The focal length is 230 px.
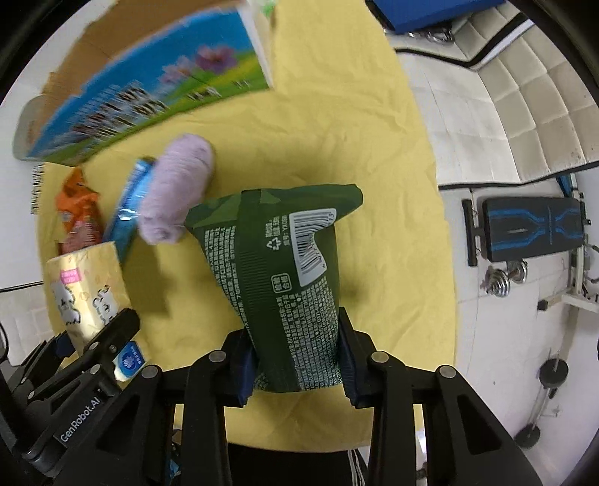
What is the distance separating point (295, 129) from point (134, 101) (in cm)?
16.2

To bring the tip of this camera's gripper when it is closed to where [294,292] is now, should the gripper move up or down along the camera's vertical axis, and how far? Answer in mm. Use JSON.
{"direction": "up", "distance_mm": 22}

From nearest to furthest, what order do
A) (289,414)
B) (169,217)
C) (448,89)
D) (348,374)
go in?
(348,374) → (169,217) → (289,414) → (448,89)

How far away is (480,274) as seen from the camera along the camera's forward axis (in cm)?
83.9

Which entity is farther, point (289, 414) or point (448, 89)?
point (448, 89)

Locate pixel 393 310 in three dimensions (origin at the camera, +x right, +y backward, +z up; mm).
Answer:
(76, -170, -46)

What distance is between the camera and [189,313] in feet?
0.623

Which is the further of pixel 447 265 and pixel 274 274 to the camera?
pixel 447 265

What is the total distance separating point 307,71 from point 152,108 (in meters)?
0.160

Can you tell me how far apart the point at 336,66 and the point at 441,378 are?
25.5cm

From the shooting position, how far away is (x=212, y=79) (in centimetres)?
14.9

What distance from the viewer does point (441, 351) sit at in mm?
169

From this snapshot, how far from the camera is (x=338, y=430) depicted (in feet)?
0.603

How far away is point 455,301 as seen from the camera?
0.549 feet

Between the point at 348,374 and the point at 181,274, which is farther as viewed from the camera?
the point at 181,274

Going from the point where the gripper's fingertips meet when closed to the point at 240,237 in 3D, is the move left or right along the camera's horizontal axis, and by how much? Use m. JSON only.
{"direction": "left", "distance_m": 0.021}

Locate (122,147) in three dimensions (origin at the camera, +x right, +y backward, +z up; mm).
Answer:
(-211, -195, 126)

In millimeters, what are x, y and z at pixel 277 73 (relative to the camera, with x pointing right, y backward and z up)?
(-21, -177, 177)

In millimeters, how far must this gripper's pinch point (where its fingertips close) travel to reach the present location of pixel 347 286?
58

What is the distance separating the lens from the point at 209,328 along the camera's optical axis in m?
0.188

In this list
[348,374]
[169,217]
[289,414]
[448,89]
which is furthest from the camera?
[448,89]

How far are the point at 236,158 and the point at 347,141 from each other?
3.74 inches

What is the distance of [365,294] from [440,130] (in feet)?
1.737

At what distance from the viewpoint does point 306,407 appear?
0.606 feet

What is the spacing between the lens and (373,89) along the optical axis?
0.557 ft

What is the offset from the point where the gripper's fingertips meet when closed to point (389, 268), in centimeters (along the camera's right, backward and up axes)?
(6.9, -4.1, 2.4)

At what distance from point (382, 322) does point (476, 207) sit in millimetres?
1010
